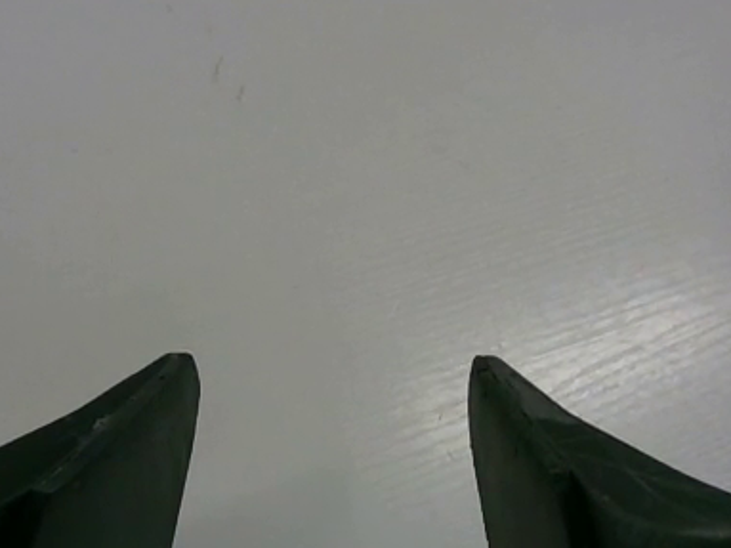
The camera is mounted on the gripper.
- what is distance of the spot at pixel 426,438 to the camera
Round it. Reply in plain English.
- The spot at pixel 426,438 has a depth from the camera of 29 centimetres.
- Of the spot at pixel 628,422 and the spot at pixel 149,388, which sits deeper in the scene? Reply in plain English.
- Between the spot at pixel 628,422 and the spot at pixel 149,388, the more distant from the lens is the spot at pixel 628,422.
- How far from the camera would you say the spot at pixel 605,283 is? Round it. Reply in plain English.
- Seen from the camera, the spot at pixel 605,283 lies at a depth of 31 centimetres.
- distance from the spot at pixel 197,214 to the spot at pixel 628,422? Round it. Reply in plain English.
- The distance separating the spot at pixel 197,214 and the spot at pixel 628,422 is roughly 19 centimetres.
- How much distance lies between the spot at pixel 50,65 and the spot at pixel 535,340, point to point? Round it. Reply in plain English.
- The distance of the spot at pixel 50,65 from the spot at pixel 535,340 is about 24 centimetres.
